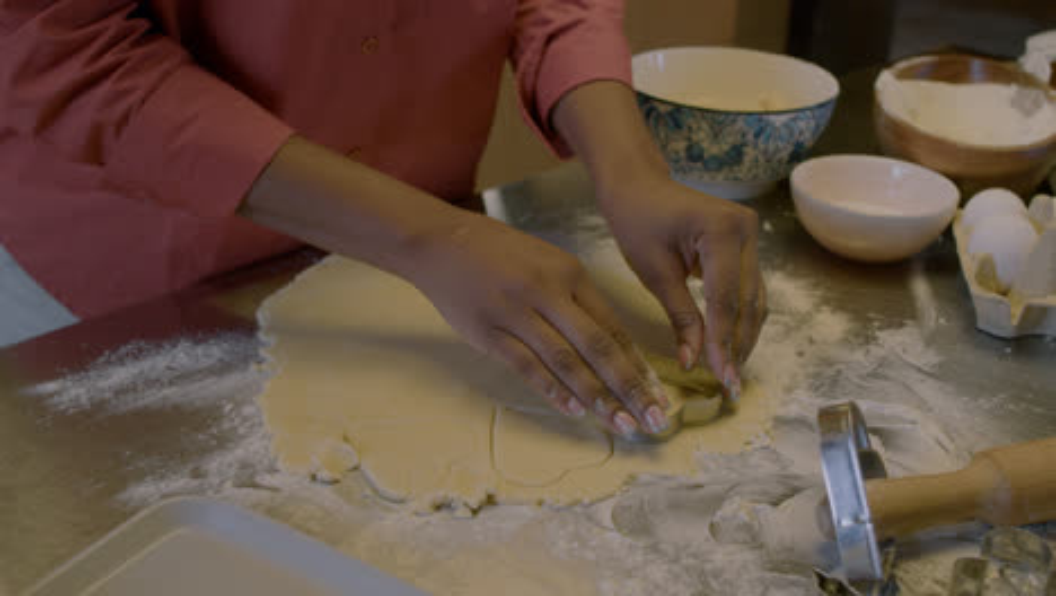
How far is the white ceramic bowl @ [732, 114] away from the dough @ [450, 398]?
~324 millimeters

How far from the camera would you say the dough @ [450, 398] is?
It's 889 millimeters away.

How broad is the white ceramic bowl @ [732, 114]?
I'd say 146 millimeters.

